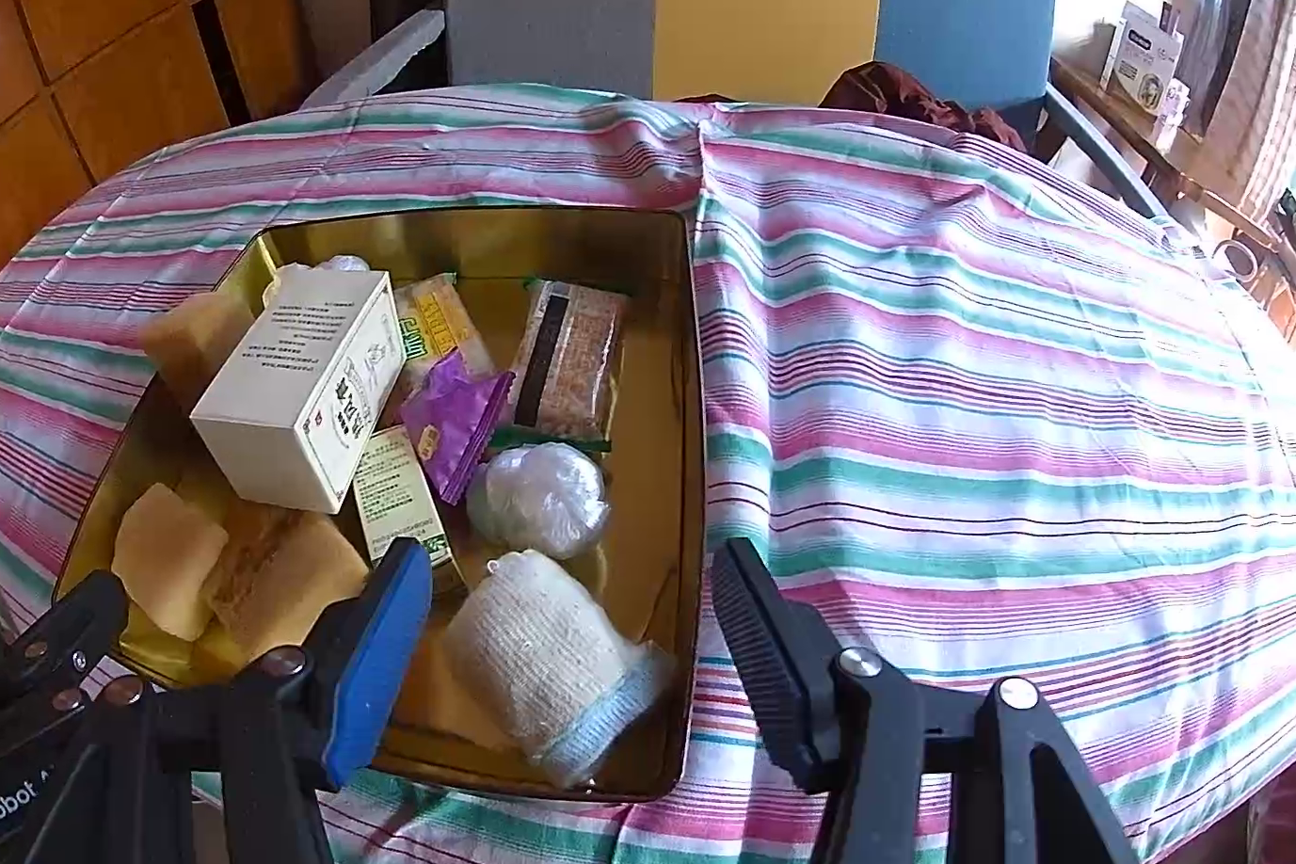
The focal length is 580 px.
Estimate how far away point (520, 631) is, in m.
0.17
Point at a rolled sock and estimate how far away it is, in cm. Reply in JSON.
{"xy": [554, 661], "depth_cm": 16.3}
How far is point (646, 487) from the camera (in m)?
0.26
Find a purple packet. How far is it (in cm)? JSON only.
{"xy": [455, 416], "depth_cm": 23.4}
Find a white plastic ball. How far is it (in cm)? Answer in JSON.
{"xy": [541, 498], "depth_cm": 21.2}
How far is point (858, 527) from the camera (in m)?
0.23
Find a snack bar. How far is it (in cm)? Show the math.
Location: (569, 355)
Opposite edges: (518, 350), (612, 370)
Size in the image = sqrt((612 - 518)^2 + (370 - 350)^2) = 96 px
Actual size ≈ 4.5 cm
Depth = focal length * actual size / size in the image = 580 * 4.5 / 96 = 27.2 cm
